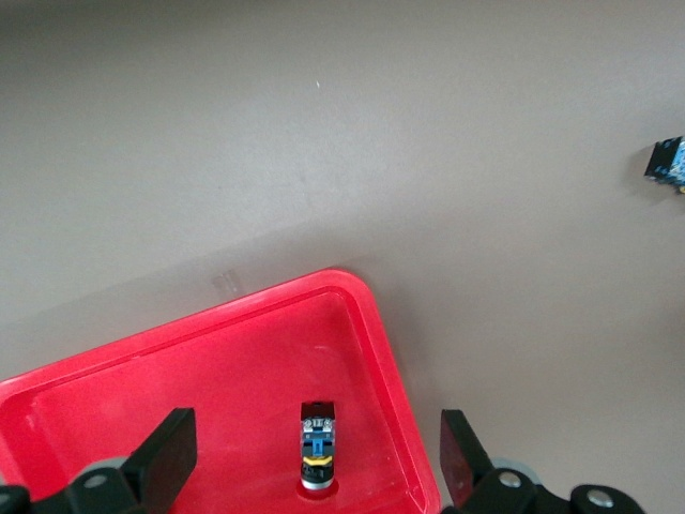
What is the depth value of the red button at (319,446)? Use centimeters.
roughly 34.7 cm
Report the depth value at the dark switch at (667,164). Use centimeters.
roughly 36.0 cm
How far does the red tray at (162,386) lie from the point of view of this shot? Use centimeters.
roughly 36.2 cm
In terms of depth, which comes first from the camera: pixel (124,238) or pixel (597,367)?
pixel (124,238)
How far does pixel (579,291) lie from the point of view of this shot? Use centimeters.
roughly 38.8 cm
Is pixel (306,499) less than 90 cm from the camera? Answer yes or no.
yes
Guess how far pixel (500,238) is from the lens. Use centimeters.
roughly 37.5 cm
Does the gap between the lens and pixel (447,141) exceed 64 cm? Answer yes or no.
no
